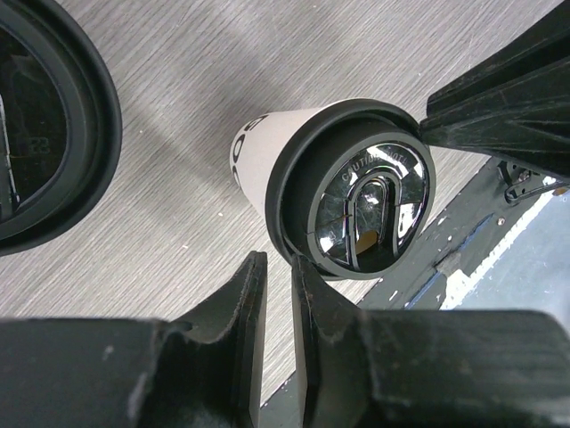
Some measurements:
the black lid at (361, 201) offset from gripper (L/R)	1.5 inches to the right
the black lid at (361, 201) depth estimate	6.1 inches
